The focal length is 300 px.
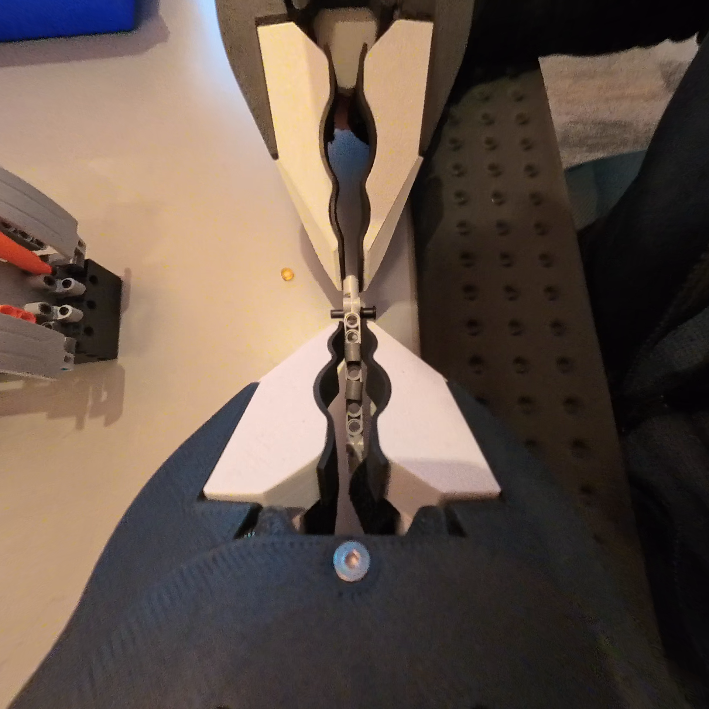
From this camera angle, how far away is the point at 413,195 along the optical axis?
20.4cm

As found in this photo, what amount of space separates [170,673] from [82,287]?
0.656ft

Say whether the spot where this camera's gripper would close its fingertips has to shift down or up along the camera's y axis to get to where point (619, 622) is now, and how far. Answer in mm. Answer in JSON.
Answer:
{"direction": "down", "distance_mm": 57}

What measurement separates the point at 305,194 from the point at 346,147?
0.413ft

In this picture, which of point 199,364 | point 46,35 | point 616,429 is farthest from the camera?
point 46,35

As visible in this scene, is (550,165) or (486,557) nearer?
(486,557)

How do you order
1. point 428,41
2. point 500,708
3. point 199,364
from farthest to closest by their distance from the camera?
point 199,364
point 428,41
point 500,708

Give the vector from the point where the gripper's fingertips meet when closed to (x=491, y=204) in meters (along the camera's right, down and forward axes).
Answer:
(0.086, -0.078, 0.034)

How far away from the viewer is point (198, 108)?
0.767ft

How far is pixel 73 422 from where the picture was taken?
0.18 m

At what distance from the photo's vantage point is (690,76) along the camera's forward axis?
0.458 feet

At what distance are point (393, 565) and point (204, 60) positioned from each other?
0.36 m

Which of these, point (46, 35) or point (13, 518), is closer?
point (13, 518)

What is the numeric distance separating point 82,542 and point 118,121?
0.966ft

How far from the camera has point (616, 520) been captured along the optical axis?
5.58 inches

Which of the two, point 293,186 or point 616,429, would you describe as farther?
point 616,429

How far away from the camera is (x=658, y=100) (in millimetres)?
1120

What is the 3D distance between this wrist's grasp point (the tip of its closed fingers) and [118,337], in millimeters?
154

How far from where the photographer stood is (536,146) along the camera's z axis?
196 millimetres

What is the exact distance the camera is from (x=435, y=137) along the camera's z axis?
0.655 ft

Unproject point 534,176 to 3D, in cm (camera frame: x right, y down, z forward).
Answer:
(11.5, -11.4, 19.0)

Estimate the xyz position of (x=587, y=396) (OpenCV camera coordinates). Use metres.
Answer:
(0.123, 0.022, 0.156)

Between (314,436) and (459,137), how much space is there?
0.727ft

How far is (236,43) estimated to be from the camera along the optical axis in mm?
109

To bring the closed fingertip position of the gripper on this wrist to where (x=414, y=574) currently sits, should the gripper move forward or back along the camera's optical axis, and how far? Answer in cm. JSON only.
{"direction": "back", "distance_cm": 10.4}

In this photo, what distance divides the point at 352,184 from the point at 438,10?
0.11 meters

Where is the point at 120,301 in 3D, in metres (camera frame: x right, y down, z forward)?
(-0.154, -0.035, 0.195)
